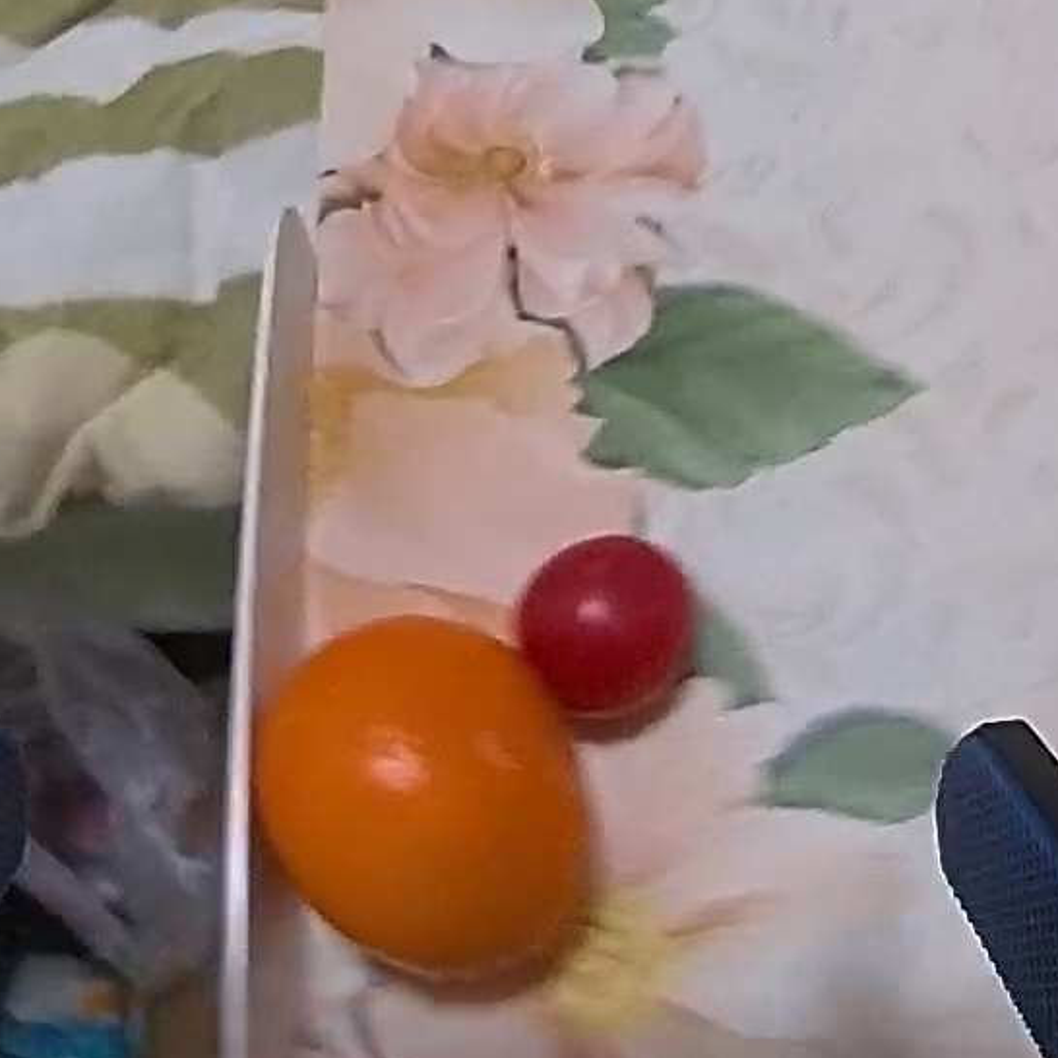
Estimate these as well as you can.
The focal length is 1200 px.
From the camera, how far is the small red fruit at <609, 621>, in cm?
about 19.9cm

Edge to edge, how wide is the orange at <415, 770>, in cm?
about 4.8cm

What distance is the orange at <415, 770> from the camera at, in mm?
about 162mm

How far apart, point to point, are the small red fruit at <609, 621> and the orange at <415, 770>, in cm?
about 5.1cm

